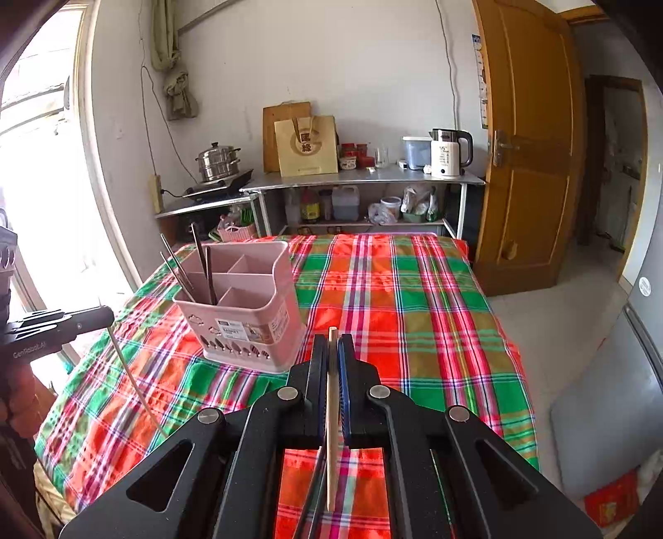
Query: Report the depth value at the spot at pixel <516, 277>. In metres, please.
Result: 1.297 metres.
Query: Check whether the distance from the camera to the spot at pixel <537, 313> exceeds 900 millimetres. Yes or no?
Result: Yes.
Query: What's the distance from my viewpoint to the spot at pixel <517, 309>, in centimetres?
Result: 125.4 centimetres.
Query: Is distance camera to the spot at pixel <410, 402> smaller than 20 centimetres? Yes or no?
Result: Yes.
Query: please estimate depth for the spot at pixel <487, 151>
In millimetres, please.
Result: 1266 millimetres.
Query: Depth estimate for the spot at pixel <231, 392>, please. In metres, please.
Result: 0.285 metres.
